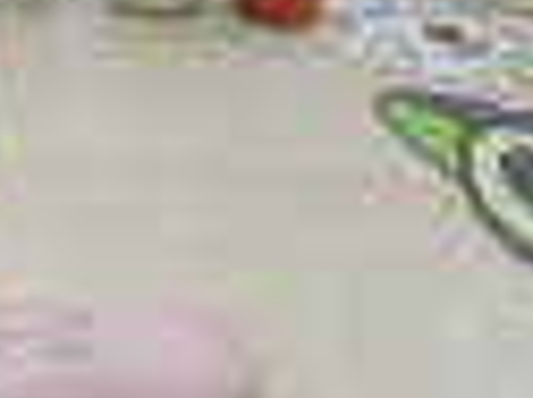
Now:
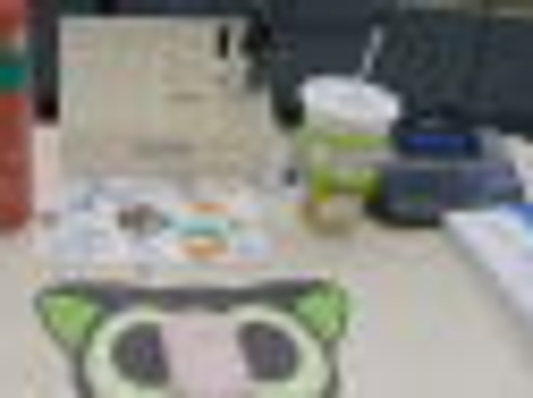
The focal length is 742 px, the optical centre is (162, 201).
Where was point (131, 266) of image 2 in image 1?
[470, 83]
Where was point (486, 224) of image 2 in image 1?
out of view
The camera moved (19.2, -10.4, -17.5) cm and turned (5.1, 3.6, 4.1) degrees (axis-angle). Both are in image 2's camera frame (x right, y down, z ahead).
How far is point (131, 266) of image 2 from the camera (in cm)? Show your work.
Same point in image 1: (470, 83)
Lens distortion: too large to triangulate
Depth by eye ≈ 63.9 cm
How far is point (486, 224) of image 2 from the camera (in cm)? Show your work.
Same point in image 1: out of view, so can't triangulate
Depth by eye ≈ 69.0 cm
